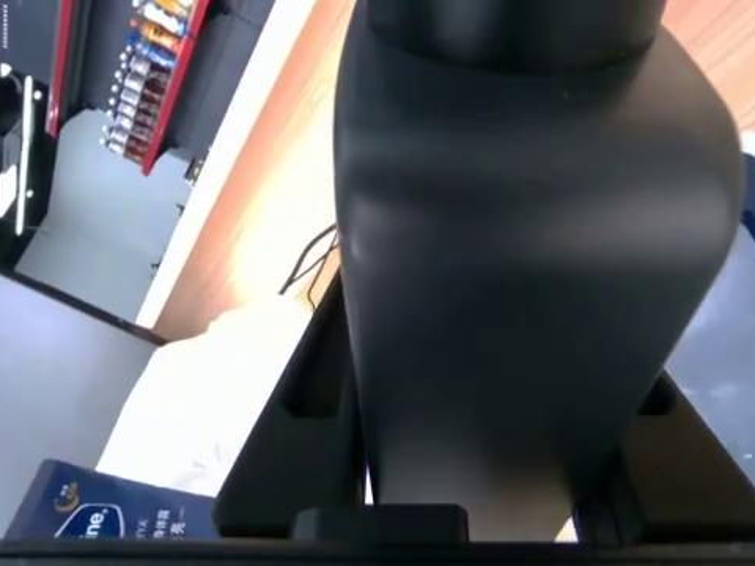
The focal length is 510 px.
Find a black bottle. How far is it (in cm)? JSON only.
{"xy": [538, 159], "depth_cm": 4.5}
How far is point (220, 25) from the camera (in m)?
1.820
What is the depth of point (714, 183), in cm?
4.6
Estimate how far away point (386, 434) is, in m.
0.069
